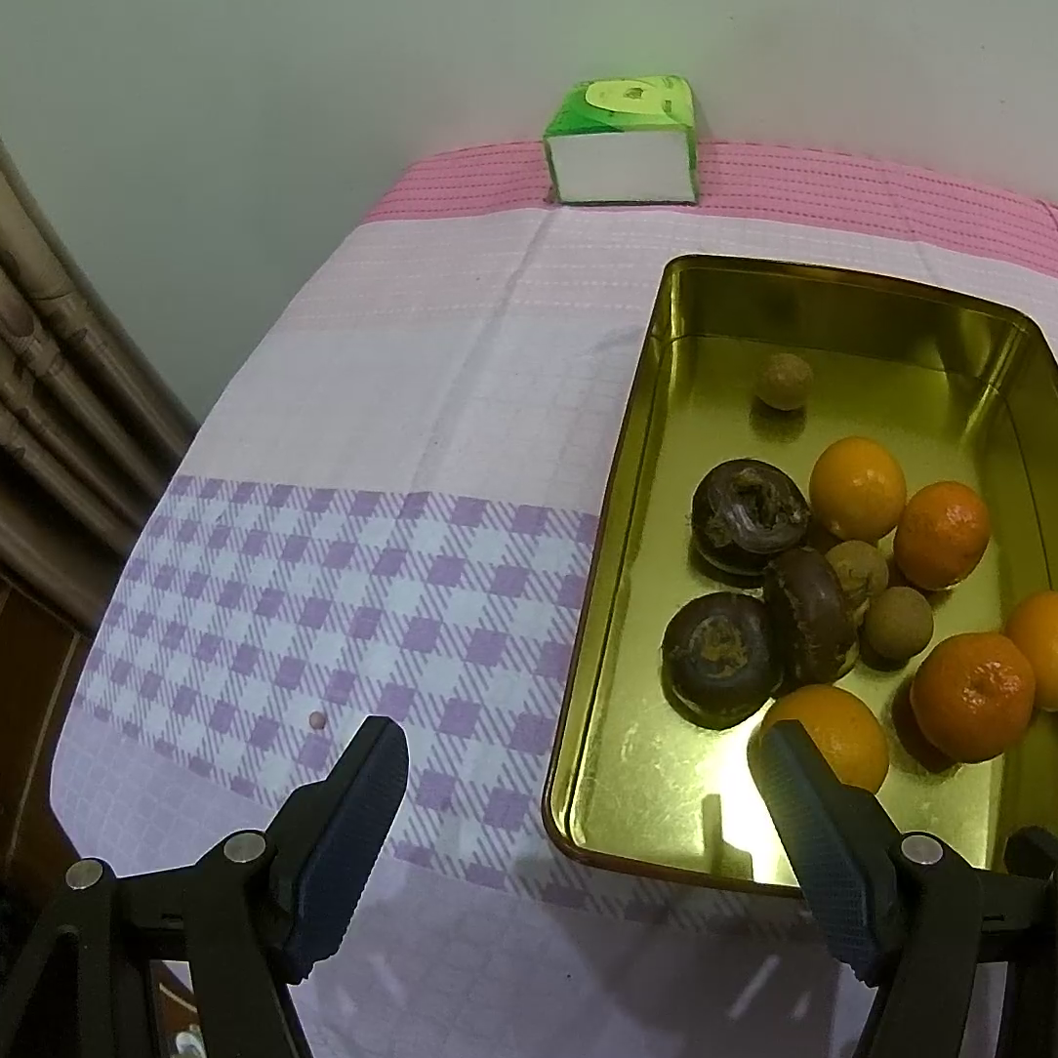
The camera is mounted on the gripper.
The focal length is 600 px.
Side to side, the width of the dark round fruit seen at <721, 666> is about 3.3 cm.
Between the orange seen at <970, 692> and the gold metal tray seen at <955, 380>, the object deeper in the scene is the gold metal tray.
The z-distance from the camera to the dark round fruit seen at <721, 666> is 16.8 cm.
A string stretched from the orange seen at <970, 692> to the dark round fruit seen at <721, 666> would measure 7.6 cm.
